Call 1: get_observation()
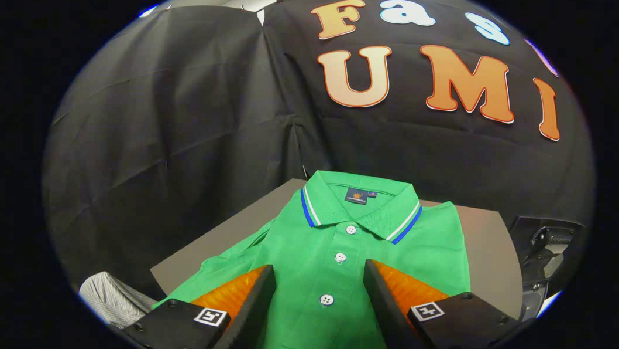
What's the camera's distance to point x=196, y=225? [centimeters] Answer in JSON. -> {"result_cm": 59.0}
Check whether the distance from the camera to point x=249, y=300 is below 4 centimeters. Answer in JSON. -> {"result": false}
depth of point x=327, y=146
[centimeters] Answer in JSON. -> {"result_cm": 95.4}
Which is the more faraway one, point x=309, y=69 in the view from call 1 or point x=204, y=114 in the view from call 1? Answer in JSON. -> {"result": "point x=309, y=69 in the view from call 1"}
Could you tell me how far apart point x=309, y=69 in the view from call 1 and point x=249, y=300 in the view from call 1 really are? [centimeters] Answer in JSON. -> {"result_cm": 94.5}
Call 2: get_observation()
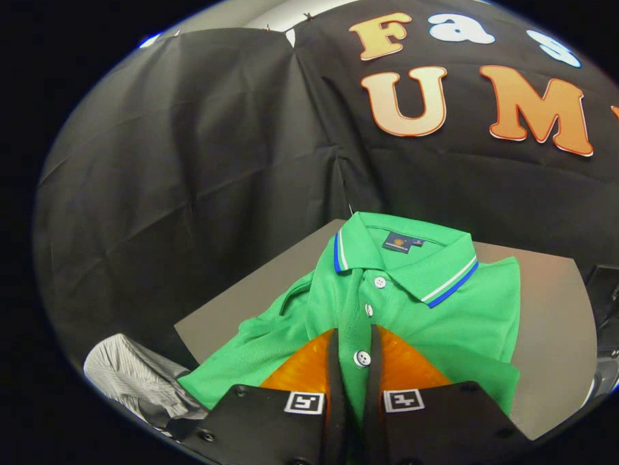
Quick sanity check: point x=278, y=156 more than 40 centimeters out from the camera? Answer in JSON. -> {"result": true}
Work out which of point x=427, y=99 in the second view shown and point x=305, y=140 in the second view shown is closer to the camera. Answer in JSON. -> {"result": "point x=427, y=99 in the second view shown"}
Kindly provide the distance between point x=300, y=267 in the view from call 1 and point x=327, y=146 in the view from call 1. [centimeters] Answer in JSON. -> {"result_cm": 85.2}
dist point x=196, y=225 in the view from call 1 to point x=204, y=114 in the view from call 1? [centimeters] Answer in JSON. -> {"result_cm": 46.2}
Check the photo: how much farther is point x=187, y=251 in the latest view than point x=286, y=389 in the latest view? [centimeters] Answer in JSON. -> {"result_cm": 52.6}
